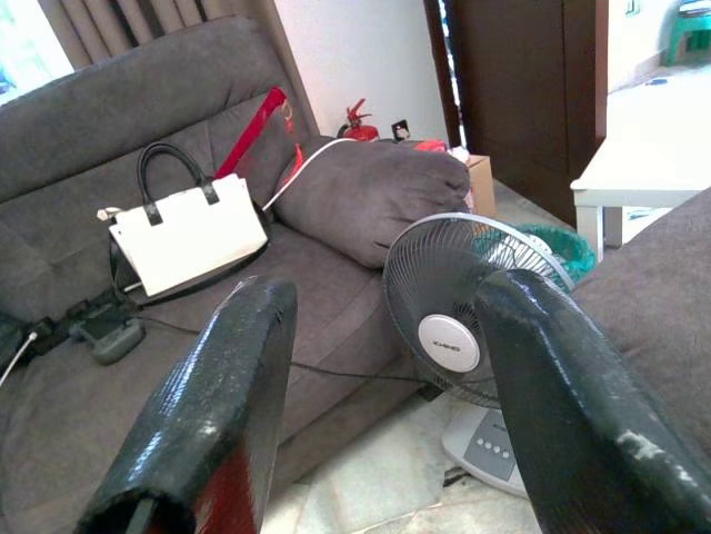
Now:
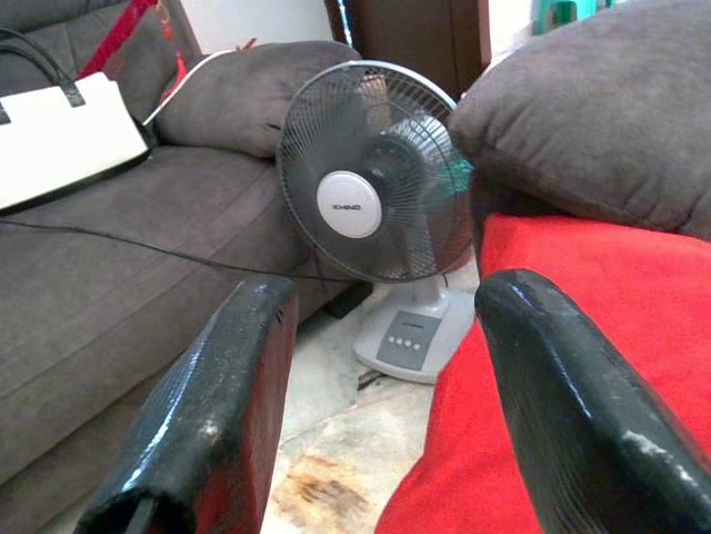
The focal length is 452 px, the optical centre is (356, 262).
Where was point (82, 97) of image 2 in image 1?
[217, 195]
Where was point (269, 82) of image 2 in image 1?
[379, 201]
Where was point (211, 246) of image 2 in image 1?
[319, 354]
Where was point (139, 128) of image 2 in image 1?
[261, 217]
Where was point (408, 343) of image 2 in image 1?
[497, 449]
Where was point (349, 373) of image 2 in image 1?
[436, 465]
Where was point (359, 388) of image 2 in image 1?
[444, 485]
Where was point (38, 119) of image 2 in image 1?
[182, 218]
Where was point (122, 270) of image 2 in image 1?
hidden
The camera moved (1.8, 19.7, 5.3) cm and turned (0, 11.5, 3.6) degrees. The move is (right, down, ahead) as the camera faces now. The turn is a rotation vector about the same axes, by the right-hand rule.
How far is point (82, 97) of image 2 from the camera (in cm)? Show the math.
Same point in image 1: (217, 195)
Lens distortion: small
With the camera's turn undone = (217, 195) rotated by (0, -11.5, -3.6) degrees = (105, 202)
Disparity in y = 202 - 97 = 105 px
Pixels from centre = 202 - 262 = -60 px
Depth = (focal length * move down - pixels from centre * move ahead) / disparity = (452 * 19.7 - (-60) * 5.3) / 105 = (8904.4 - (-318)) / 105 = 9222.4 / 105 = 87.8 cm
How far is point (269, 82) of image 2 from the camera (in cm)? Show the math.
Same point in image 1: (379, 201)
Lens distortion: small
With the camera's turn undone = (379, 201) rotated by (0, -11.5, -3.6) degrees = (284, 202)
Disparity in y = 202 - 82 = 120 px
Pixels from centre = 202 - 262 = -60 px
Depth = (focal length * move down - pixels from centre * move ahead) / disparity = (452 * 19.7 - (-60) * 5.3) / 120 = (8904.4 - (-318)) / 120 = 9222.4 / 120 = 76.9 cm
